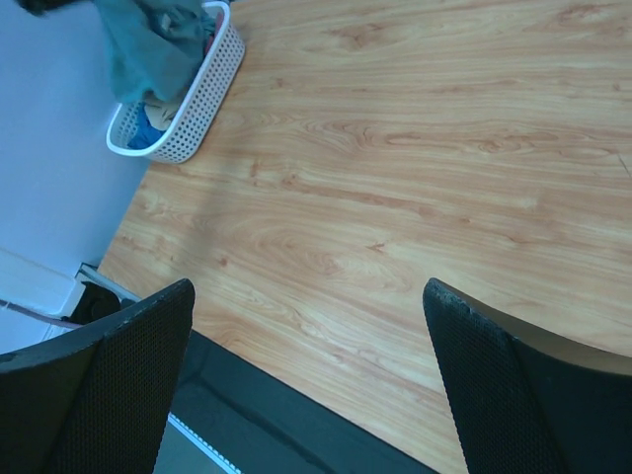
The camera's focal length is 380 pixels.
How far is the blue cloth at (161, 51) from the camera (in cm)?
66.0
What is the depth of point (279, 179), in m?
0.621
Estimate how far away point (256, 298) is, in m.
0.560
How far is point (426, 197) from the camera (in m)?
0.479
